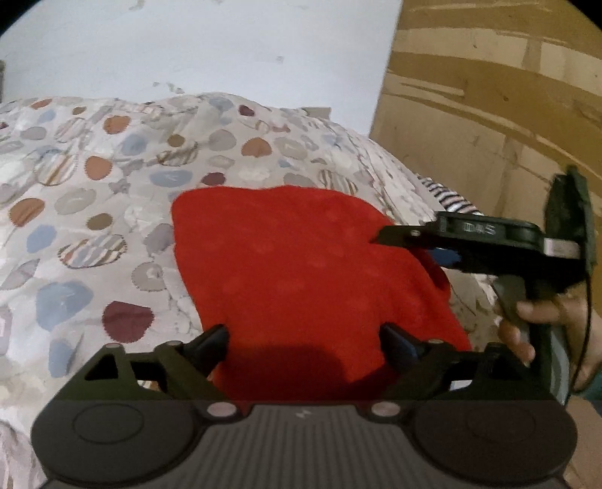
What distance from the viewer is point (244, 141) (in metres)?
0.52

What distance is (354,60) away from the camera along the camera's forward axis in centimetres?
124.0

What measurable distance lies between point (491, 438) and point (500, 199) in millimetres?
1027

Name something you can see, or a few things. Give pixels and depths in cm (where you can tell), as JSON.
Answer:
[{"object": "white wall", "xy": [226, 45], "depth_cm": 103.2}, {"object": "patterned bedspread", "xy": [113, 188], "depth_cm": 34.4}, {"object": "red cloth", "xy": [301, 263]}, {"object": "brown cardboard panel", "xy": [490, 109], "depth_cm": 75.6}, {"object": "striped garment", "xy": [451, 199], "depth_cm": 71.2}]

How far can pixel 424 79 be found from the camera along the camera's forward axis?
1048 millimetres

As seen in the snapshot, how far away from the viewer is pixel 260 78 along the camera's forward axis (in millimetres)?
1189

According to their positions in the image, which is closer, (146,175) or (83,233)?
(83,233)

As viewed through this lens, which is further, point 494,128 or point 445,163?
point 445,163

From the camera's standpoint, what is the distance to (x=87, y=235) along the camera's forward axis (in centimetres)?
26.1

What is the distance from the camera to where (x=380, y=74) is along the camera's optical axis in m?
1.32

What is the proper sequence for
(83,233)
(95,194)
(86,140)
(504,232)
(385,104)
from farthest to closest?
1. (385,104)
2. (86,140)
3. (95,194)
4. (83,233)
5. (504,232)

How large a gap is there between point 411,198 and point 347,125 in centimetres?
113.6

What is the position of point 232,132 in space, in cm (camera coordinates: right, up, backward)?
(-14.9, 26.5, -52.1)

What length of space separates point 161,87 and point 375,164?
1.17 meters

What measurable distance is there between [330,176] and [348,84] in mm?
1154

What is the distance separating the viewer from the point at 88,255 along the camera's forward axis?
0.24 meters

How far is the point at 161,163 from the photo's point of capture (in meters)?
0.42

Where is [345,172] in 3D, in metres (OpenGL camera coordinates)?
(0.087, 0.187, -0.569)
